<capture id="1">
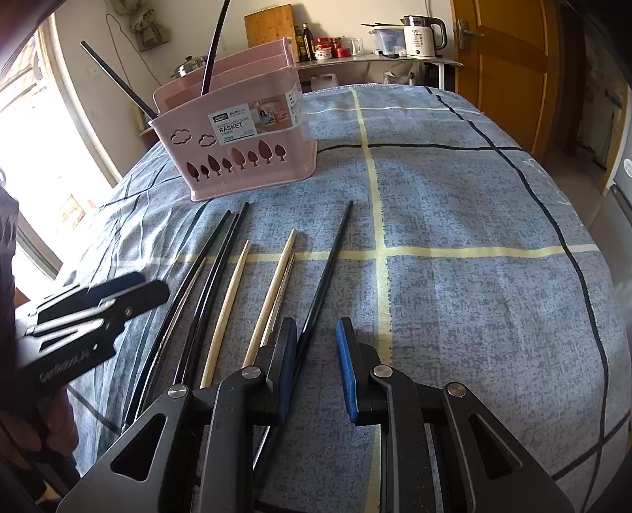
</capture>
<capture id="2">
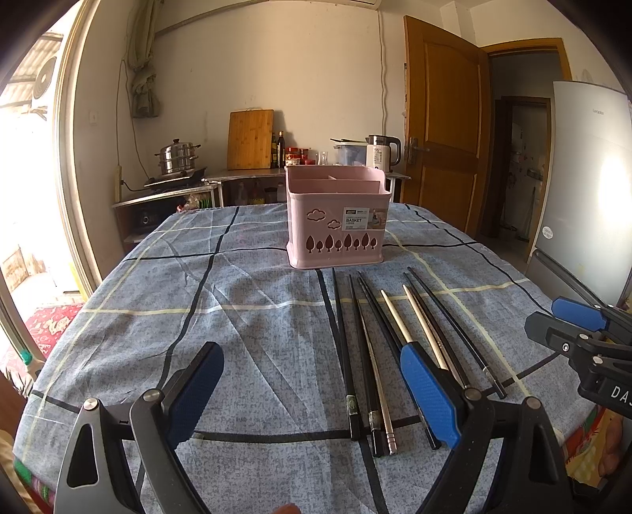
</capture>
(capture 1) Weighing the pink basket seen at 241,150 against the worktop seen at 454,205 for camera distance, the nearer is the worktop.
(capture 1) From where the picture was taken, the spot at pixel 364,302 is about 13 cm away.
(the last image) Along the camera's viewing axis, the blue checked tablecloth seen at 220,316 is 25 cm out.
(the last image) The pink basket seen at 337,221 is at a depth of 33 cm.
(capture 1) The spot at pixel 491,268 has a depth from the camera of 13 cm.
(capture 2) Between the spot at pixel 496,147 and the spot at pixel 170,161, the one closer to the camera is the spot at pixel 170,161.
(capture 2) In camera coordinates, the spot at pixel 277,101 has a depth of 136 cm.
